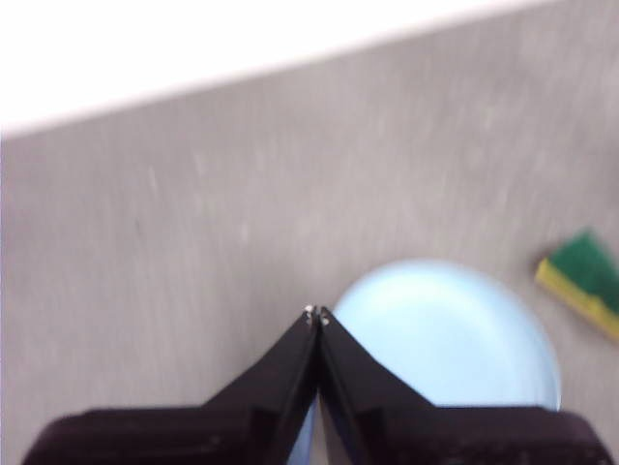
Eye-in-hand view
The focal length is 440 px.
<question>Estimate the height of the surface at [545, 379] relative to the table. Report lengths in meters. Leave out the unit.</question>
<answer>0.017</answer>
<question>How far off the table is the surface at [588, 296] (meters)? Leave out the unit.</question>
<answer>0.016</answer>
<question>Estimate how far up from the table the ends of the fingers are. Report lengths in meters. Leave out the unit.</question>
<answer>0.285</answer>
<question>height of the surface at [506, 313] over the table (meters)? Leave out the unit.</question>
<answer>0.019</answer>
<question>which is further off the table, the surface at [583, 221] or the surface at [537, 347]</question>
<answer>surface at [537, 347]</answer>
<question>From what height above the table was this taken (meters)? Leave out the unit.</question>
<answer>0.403</answer>
